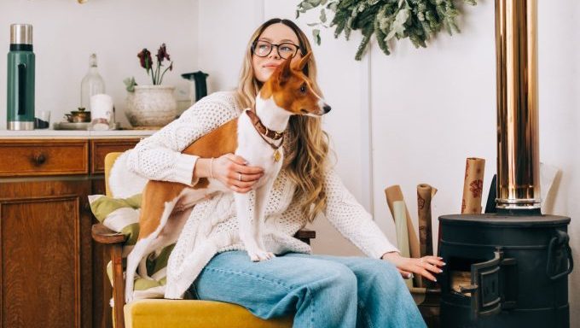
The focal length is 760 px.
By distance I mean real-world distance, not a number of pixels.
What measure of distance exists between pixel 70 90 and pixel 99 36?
11.9 inches

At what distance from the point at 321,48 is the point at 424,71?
1.81 ft

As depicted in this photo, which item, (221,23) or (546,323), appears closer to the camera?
(546,323)

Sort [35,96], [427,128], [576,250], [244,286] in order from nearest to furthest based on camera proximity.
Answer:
[244,286]
[576,250]
[427,128]
[35,96]

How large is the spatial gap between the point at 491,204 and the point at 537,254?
1.37 ft

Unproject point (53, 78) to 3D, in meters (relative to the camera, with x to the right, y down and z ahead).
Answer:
(-1.09, -0.40, 3.49)

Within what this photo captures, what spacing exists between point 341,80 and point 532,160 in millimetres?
1163

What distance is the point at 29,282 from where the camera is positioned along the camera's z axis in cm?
298

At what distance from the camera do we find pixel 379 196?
3.10 meters

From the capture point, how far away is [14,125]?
119 inches

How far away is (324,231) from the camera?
335 centimetres

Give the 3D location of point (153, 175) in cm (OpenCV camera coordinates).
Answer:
(-36, 3, 199)

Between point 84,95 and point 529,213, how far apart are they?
214cm

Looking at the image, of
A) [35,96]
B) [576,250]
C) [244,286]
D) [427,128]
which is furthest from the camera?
[35,96]

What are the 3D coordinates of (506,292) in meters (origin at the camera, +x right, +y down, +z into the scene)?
(0.58, 0.35, 2.04)

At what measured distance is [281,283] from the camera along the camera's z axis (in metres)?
1.82

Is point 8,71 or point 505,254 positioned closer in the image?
point 505,254

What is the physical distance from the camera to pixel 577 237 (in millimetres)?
2352

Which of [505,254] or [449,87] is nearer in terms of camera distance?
[505,254]

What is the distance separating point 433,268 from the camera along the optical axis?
6.57ft

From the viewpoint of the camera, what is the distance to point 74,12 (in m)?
3.54

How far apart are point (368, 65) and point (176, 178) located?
52.8 inches

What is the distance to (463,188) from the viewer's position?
260cm
